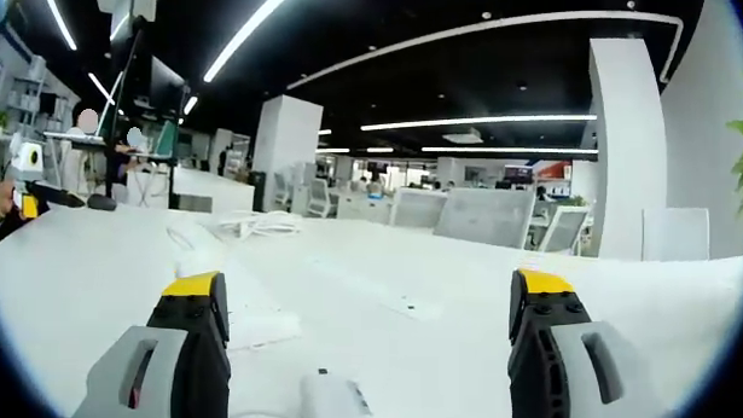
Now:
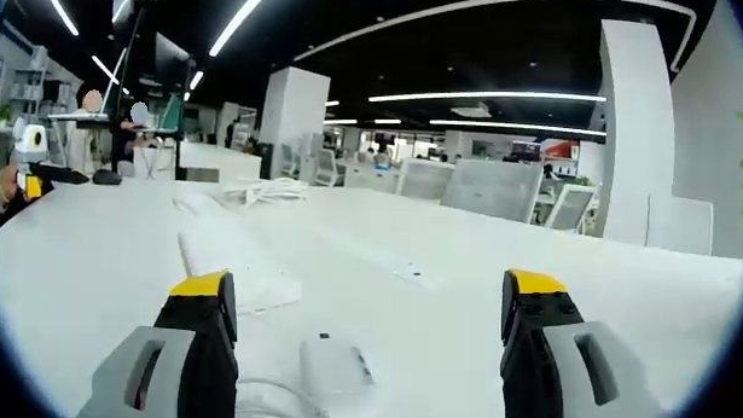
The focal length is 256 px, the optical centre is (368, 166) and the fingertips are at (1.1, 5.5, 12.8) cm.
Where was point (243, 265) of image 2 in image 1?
[240, 301]
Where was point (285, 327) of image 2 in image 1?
[284, 363]
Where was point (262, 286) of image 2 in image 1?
[260, 321]
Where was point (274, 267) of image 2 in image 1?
[271, 303]
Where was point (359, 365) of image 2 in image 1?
[357, 398]
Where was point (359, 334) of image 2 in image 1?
[357, 368]
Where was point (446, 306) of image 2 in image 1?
[440, 338]
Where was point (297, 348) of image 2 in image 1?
[297, 383]
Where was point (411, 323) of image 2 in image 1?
[406, 356]
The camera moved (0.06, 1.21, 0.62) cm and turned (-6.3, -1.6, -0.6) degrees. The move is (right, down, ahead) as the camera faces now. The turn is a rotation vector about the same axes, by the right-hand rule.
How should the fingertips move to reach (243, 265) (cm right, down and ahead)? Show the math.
Match in image 1: (240, 301)
Lens distortion: too large to triangulate
Estimated depth ≈ 20.6 cm
Right of the camera ≈ -11.6 cm
Down from the camera ≈ 9.2 cm
From the fingertips = (right, down, depth) − fingertips = (-11.6, 9.2, 20.6) − (1.1, 5.5, 12.8) = (-12.7, 3.7, 7.8) cm
Between the fingers? no
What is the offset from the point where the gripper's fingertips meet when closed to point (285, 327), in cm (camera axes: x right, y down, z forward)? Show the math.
Match in image 1: (284, 363)
Lens distortion: too large to triangulate
Estimated depth ≈ 17.8 cm
Right of the camera ≈ -7.0 cm
Down from the camera ≈ 13.8 cm
From the fingertips = (right, down, depth) − fingertips = (-7.0, 13.8, 17.8) − (1.1, 5.5, 12.8) = (-8.1, 8.3, 5.0) cm
Between the fingers? no
